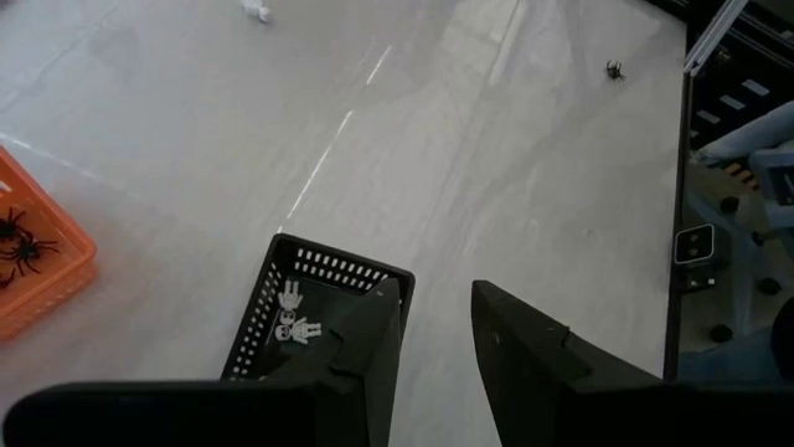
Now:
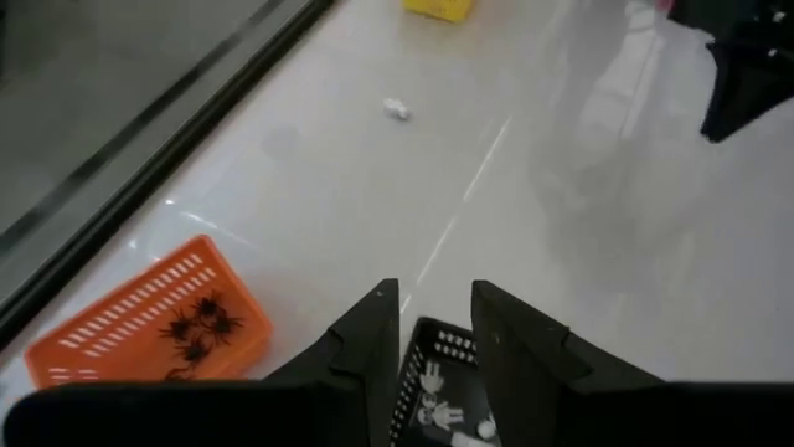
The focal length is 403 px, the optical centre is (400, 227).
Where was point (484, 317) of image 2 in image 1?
on the gripper
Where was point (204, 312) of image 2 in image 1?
[1, 236]
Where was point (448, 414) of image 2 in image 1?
[306, 328]
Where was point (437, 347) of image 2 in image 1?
[296, 265]
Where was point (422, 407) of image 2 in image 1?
[280, 325]
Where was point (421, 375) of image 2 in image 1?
[279, 294]
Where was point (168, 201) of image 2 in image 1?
out of view
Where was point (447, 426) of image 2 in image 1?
[304, 340]
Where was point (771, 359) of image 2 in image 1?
[576, 266]
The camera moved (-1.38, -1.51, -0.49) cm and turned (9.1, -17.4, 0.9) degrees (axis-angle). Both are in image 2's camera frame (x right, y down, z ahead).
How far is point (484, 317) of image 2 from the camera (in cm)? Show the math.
In image 1: it moves with the camera, so can't triangulate
Depth by eye ≈ 9.1 cm
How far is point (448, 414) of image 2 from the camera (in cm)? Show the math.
In image 1: (306, 328)
Lens distortion: small
Corrected for the turn = (306, 328) rotated by (-9.1, 17.4, -0.9) degrees = (431, 397)
Shift in x = 431 - 448 = -17 px
Pixels from centre = 431 - 400 = 31 px
Depth = (focal length · move right - pixels from centre · move ahead) / shift = (403 · (-1.38) - 31 · (-0.49)) / (-17) = (-556.14 - (-15.19)) / (-17) = -540.95 / (-17) = 31.8 cm
